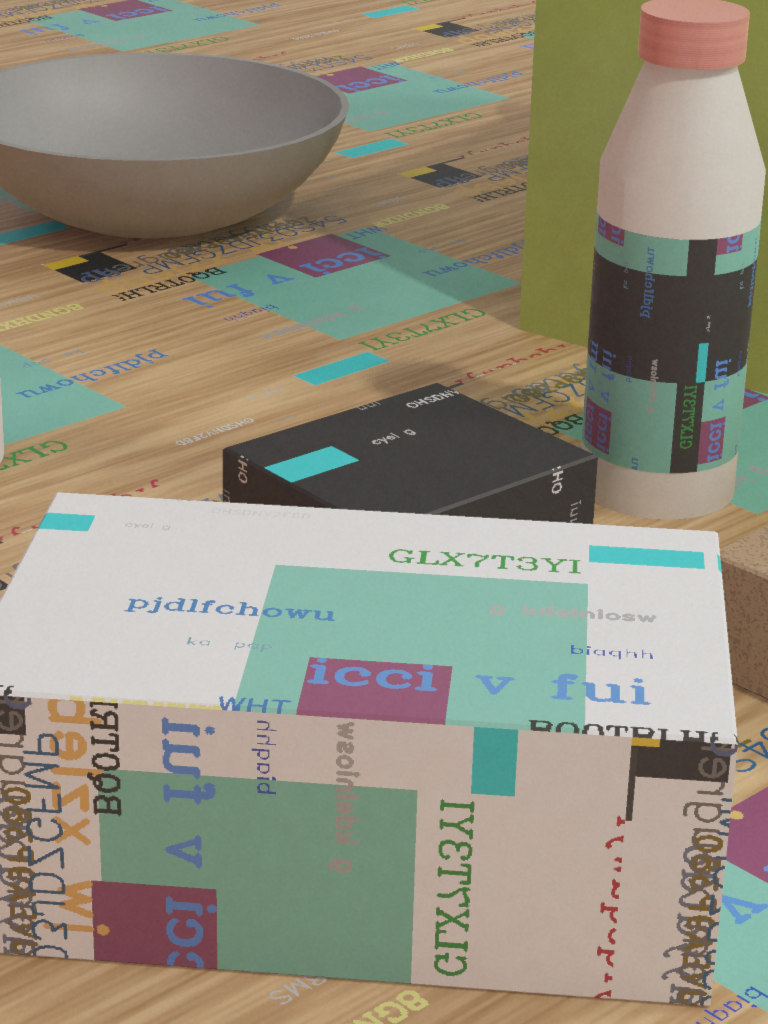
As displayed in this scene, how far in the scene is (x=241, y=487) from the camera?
0.641 meters

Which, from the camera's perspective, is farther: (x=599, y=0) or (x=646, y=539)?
(x=599, y=0)

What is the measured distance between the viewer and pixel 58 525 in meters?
0.514

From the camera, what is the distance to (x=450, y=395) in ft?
2.233

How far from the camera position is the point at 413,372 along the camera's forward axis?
2.533ft

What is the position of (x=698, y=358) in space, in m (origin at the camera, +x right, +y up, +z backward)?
(0.090, 0.044, -0.651)

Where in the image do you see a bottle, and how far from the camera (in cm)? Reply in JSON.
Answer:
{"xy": [675, 269], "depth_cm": 63.8}

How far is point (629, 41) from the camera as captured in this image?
0.745 meters

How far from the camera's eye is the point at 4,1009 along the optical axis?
1.504 feet

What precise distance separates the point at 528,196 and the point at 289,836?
383 millimetres

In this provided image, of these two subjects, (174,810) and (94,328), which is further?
(94,328)

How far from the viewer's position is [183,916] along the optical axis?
0.466m

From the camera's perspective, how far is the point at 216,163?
0.841 m

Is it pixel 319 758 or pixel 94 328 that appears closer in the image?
pixel 319 758

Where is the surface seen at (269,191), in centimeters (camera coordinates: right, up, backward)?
(-4.4, 12.3, -87.1)

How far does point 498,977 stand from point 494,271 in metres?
0.443

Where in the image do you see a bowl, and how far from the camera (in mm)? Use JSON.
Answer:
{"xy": [161, 125], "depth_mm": 971}

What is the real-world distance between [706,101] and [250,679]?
0.254 metres

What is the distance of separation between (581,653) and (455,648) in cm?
2.6
